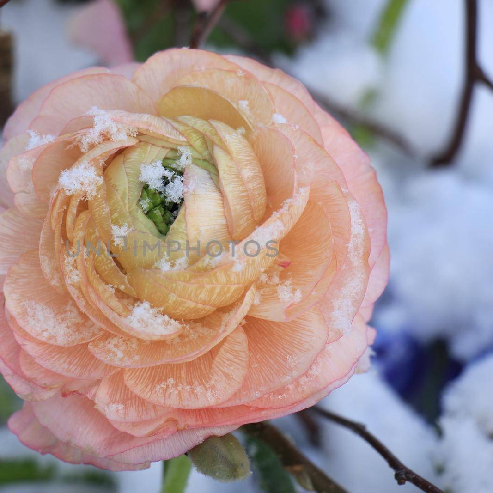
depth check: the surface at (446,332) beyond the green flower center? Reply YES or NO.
YES
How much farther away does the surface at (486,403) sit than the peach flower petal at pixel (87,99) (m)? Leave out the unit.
0.043
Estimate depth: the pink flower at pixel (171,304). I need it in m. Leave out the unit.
0.130
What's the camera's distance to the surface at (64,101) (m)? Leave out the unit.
0.142
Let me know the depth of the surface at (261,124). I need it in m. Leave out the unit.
0.137
